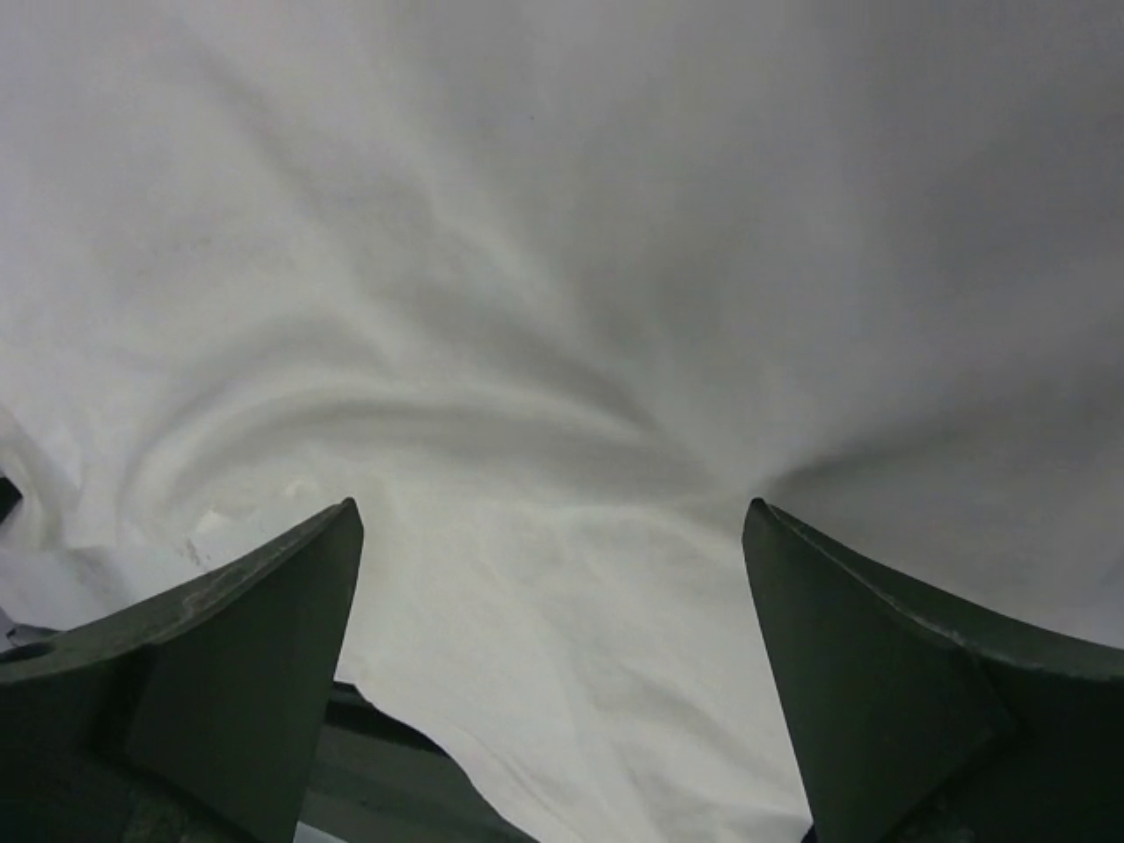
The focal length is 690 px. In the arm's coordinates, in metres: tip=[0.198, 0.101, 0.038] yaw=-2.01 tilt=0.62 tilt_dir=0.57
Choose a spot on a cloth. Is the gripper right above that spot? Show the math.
Cloth: at (552, 280)
Where the gripper would land: (613, 451)
Offset right in the image: about -0.016 m
Offset up in the image: about 0.042 m
Image right, in the arm's axes = (cos(yaw), sin(yaw)) = (cos(-2.01), sin(-2.01)) = (-0.425, -0.905)
Image up, in the arm's axes = (-sin(yaw), cos(yaw)) = (0.905, -0.425)
Move = offset right * image right + offset up * image up = -0.016 * (-0.425, -0.905) + 0.042 * (0.905, -0.425) = (0.045, -0.003) m
Target = tip + move = (0.198, 0.101) + (0.045, -0.003) = (0.243, 0.098) m
Distance to move = sqrt(0.045^2 + (-0.003)^2) = 0.045 m
Lined up (within 0.02 m)? 0.045 >= 0.02, so no
